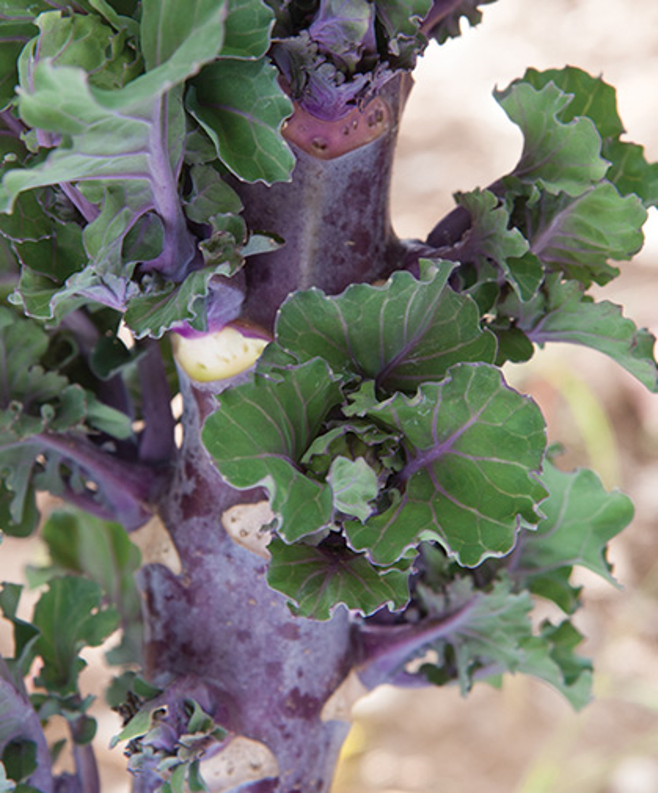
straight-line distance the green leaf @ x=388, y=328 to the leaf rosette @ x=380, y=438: 17 mm
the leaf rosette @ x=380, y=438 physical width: 58 mm
